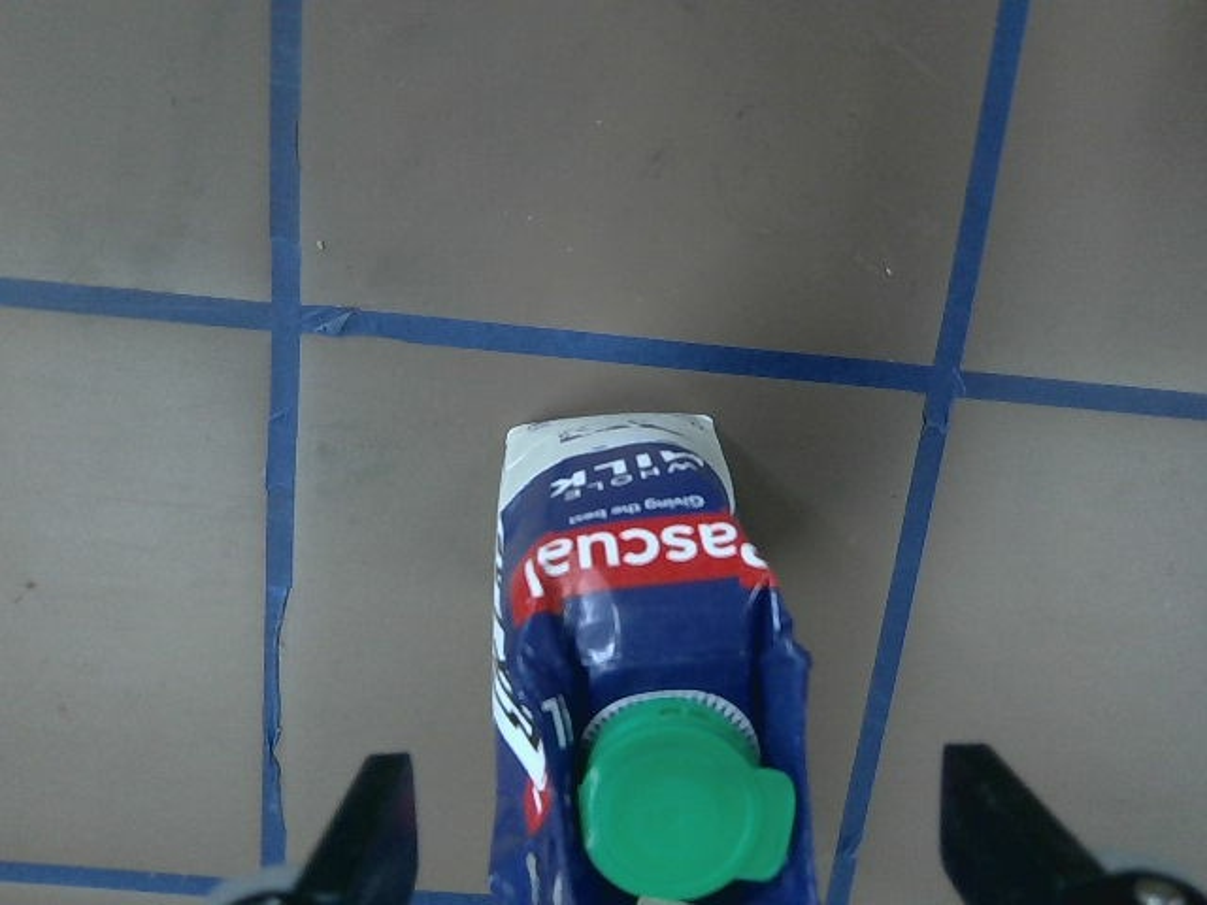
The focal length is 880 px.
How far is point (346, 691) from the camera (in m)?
0.341
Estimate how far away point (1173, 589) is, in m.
0.341
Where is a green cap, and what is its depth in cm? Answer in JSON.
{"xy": [681, 807], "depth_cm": 14.0}
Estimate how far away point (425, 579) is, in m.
0.330
